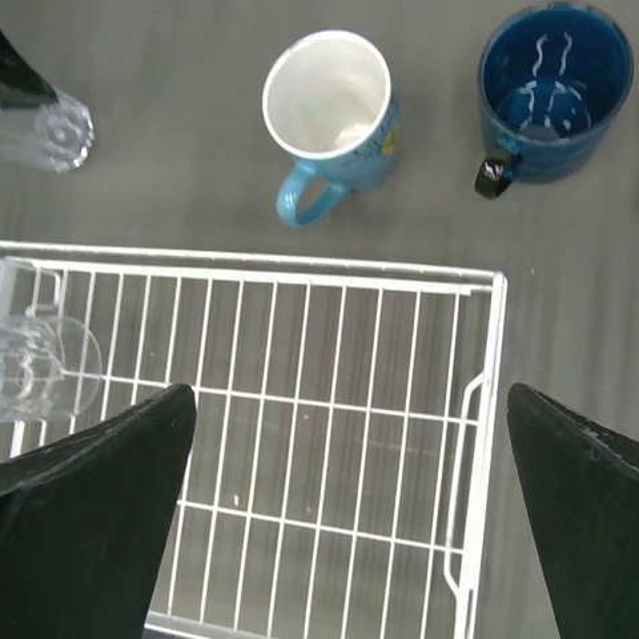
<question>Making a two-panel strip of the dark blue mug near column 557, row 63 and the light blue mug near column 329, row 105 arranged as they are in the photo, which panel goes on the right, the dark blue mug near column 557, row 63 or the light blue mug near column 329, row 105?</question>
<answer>the dark blue mug</answer>
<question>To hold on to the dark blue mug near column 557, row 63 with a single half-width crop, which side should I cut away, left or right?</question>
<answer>left</answer>
